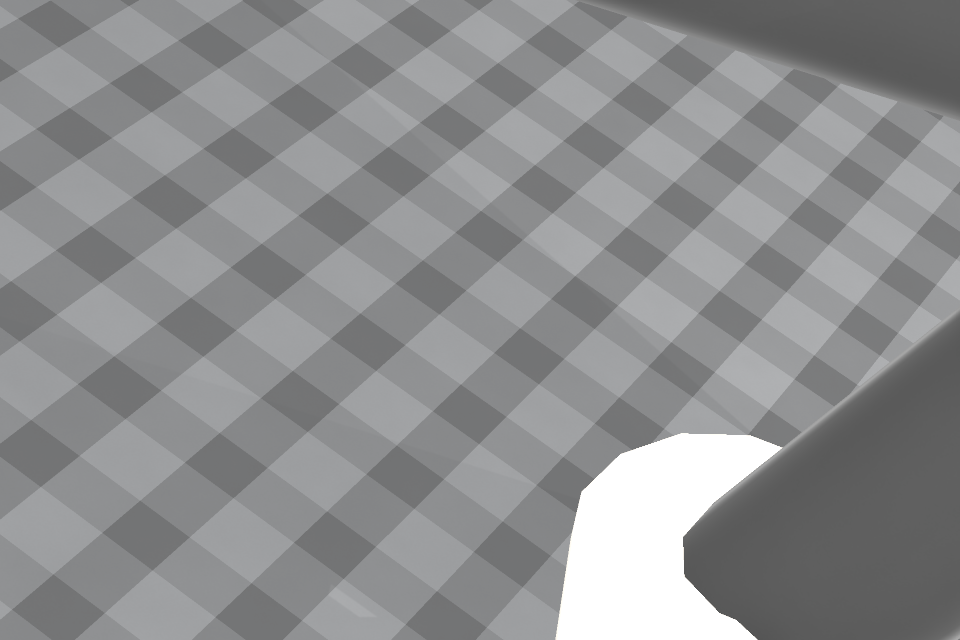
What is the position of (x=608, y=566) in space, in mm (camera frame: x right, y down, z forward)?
(39, 74, 740)

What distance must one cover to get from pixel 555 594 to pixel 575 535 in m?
0.147

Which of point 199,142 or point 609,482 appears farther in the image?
point 199,142

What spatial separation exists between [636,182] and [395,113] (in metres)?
0.117

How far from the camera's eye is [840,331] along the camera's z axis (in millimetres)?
1100

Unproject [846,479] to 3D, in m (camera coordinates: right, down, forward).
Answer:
(0.101, 0.044, 0.680)

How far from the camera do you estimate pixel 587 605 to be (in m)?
0.737

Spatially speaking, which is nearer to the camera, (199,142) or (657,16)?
(657,16)

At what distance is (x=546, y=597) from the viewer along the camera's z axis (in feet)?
3.006

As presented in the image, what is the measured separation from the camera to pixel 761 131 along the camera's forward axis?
1.193 m

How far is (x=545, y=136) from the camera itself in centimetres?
112.7

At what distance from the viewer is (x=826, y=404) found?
41.67 inches

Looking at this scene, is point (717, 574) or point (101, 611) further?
point (101, 611)

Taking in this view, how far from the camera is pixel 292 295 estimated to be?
987 mm

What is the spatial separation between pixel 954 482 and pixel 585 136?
503 mm

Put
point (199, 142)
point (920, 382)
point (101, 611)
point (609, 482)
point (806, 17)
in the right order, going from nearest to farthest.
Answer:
point (806, 17) → point (920, 382) → point (609, 482) → point (101, 611) → point (199, 142)

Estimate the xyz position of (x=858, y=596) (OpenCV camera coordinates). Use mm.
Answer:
(105, 77, 683)

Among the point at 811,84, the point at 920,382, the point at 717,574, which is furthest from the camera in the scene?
the point at 811,84

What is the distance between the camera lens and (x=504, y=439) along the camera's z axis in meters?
0.970

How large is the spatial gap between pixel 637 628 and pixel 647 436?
0.967ft

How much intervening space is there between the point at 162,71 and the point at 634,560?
414 millimetres

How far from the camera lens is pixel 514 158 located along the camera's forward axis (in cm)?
110.6
